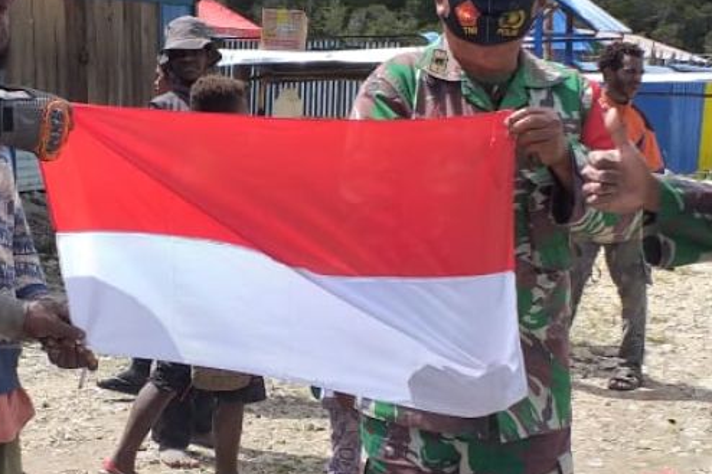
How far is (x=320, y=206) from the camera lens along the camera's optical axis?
318 cm

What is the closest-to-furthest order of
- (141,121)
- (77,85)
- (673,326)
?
(141,121) < (673,326) < (77,85)

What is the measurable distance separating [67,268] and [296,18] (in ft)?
58.1

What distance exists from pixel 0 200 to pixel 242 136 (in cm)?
68

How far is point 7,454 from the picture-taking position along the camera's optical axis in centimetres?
301

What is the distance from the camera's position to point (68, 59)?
12.8 m

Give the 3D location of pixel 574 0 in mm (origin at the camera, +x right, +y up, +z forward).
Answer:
(3863, 4227, 21517)

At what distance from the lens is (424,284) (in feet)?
10.1

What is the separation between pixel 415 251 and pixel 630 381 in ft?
17.2

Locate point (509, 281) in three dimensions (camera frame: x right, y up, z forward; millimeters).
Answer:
(374, -109, 2978)

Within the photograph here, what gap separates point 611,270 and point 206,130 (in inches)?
206

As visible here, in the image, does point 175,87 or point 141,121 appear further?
point 175,87

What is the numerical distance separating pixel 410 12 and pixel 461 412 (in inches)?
1753

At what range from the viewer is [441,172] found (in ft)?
10.00

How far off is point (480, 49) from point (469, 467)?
107 centimetres

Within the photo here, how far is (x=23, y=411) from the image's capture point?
2.97 metres

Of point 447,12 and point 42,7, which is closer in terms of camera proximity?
point 447,12

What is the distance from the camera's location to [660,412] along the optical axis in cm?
750

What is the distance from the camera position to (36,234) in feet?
37.7

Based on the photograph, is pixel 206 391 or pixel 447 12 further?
pixel 206 391

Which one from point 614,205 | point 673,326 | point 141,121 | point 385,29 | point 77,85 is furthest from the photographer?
point 385,29

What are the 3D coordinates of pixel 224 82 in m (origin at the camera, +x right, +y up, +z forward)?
(-0.60, 0.70, 5.32)

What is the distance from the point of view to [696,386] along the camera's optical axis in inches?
323
